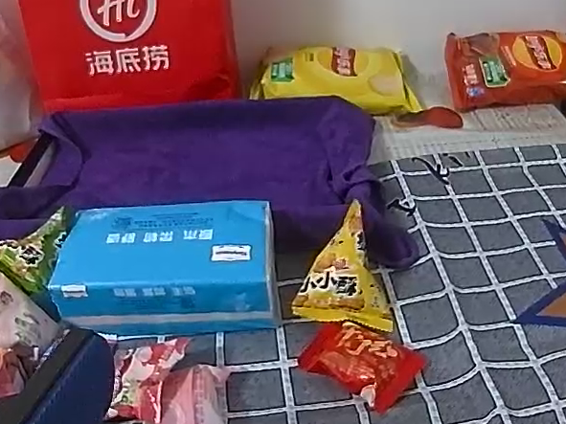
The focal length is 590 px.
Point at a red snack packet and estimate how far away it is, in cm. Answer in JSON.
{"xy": [375, 366], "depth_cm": 35.1}
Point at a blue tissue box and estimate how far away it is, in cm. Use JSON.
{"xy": [152, 267], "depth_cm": 37.2}
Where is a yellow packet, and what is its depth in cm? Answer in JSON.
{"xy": [365, 77], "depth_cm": 67.0}
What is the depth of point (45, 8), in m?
0.546
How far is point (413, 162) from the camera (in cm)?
56.9
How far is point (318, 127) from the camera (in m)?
0.617
